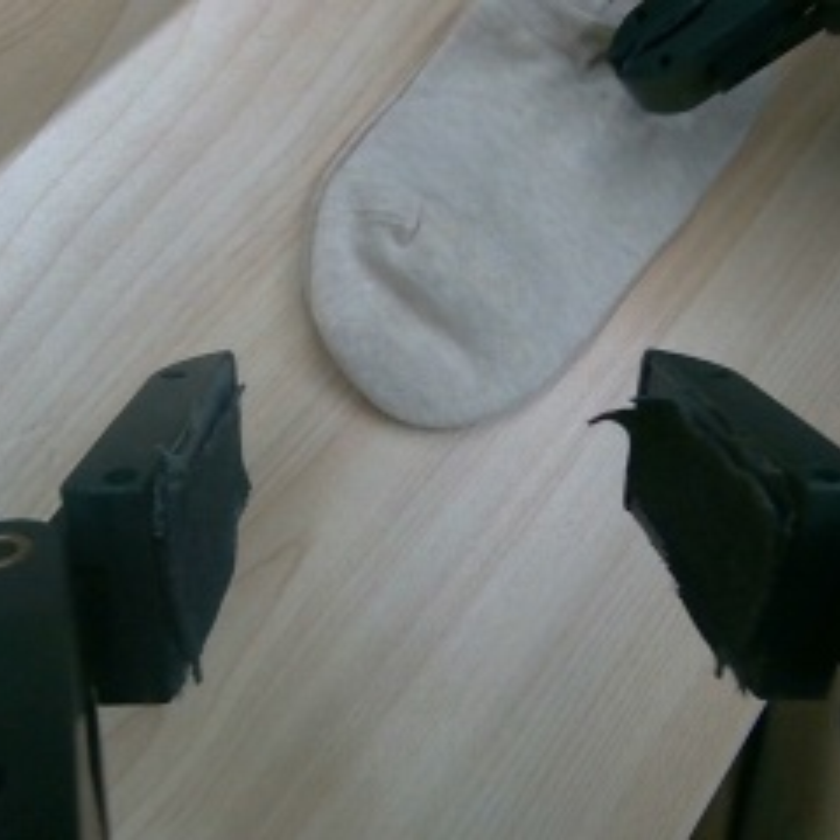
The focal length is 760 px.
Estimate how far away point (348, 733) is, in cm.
17.8
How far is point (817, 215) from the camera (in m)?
0.237
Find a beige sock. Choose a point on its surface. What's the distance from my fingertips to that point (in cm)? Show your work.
Where the fingertips would meet: pixel (418, 387), depth ≈ 10.8 cm
Beige sock: pixel (512, 190), depth ≈ 21.3 cm
Forward = object depth - fingertip depth = 21.3 - 10.8 = 10.5 cm
Right of the fingertips ≈ 3.1 cm
Down from the fingertips ≈ -6.0 cm
Total distance = sqrt(forward^2 + right^2 + down^2) = sqrt(10.5^2 + 3.1^2 + (-6.0)^2) = 12.5 cm
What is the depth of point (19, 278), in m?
0.178
